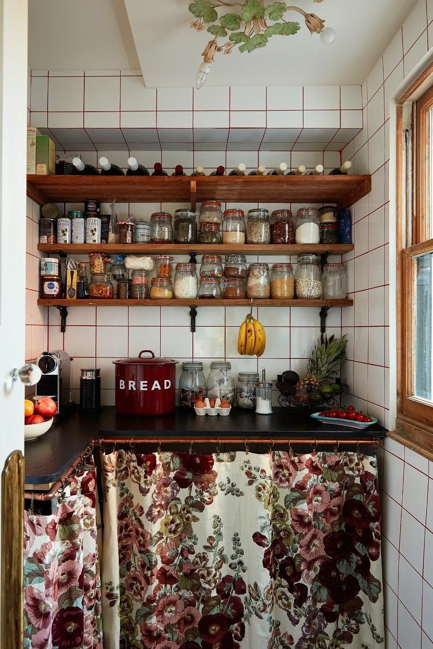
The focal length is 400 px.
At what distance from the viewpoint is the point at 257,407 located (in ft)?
6.83

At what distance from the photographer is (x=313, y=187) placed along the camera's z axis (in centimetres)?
208

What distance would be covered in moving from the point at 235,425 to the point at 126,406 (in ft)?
1.80

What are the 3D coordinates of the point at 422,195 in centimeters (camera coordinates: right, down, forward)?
(82, -51, 160)

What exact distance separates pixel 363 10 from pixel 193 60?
721mm

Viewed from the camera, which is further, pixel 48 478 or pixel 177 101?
pixel 177 101

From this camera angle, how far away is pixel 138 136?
83.9 inches

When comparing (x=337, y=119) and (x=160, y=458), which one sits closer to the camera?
(x=160, y=458)

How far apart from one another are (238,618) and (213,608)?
11 centimetres

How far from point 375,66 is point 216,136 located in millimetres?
808

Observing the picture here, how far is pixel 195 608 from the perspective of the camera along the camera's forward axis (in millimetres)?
1676

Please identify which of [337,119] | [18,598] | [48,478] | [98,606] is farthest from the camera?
[337,119]

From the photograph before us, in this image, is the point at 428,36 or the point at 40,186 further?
the point at 40,186

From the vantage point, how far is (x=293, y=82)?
2.01 metres

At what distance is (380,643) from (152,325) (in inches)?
70.2

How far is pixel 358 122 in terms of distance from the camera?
2.03m

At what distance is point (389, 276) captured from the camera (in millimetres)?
1722

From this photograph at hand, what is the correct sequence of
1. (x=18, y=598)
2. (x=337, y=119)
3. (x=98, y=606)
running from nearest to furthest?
(x=18, y=598), (x=98, y=606), (x=337, y=119)

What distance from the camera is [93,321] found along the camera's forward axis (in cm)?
230

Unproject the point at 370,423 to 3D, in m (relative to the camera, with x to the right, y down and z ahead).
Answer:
(0.66, 0.43, 1.74)

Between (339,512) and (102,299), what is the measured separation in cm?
150

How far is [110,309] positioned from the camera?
7.55 ft

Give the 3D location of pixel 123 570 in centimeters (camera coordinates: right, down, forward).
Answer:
(-39, 103, 169)
